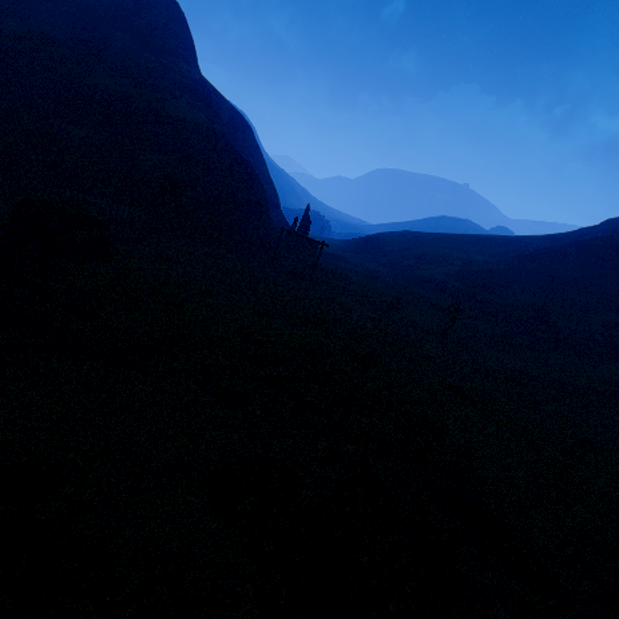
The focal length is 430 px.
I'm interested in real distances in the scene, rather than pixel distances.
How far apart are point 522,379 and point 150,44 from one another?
1652 inches

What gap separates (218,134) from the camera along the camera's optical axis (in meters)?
29.0

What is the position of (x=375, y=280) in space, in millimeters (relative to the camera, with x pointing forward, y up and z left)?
(35206, 2616, -5184)

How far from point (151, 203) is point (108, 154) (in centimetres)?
336

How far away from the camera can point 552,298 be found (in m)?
33.8

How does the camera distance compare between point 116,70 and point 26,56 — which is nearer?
point 26,56

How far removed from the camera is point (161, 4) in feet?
134

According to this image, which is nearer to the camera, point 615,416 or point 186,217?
point 615,416

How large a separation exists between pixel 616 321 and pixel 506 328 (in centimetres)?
625

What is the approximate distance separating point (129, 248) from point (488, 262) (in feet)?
121

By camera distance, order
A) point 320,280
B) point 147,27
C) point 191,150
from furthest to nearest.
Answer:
point 147,27
point 191,150
point 320,280

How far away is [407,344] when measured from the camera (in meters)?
16.1

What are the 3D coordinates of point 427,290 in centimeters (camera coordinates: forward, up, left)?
(3582, 178, -948)

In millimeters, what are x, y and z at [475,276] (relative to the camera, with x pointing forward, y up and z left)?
(37613, 3129, -14038)

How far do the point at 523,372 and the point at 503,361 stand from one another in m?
1.15

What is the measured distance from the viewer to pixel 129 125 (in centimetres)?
2451

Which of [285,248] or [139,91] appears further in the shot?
[139,91]

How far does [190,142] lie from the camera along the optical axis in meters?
26.3

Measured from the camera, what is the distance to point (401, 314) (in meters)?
22.3

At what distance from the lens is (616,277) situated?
108 ft

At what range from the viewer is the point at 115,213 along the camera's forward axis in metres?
19.9

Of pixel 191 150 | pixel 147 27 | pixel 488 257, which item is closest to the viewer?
pixel 191 150

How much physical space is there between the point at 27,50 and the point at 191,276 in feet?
75.0
